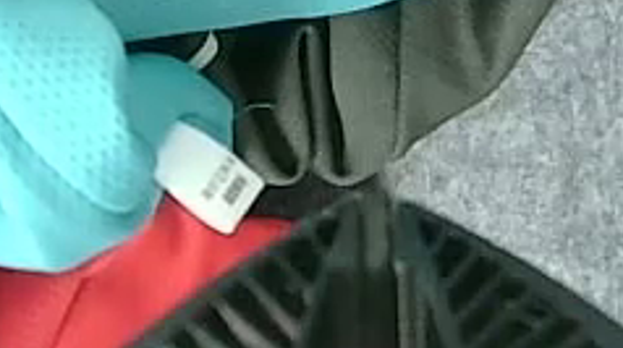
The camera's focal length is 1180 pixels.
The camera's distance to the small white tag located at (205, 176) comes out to 16 centimetres.
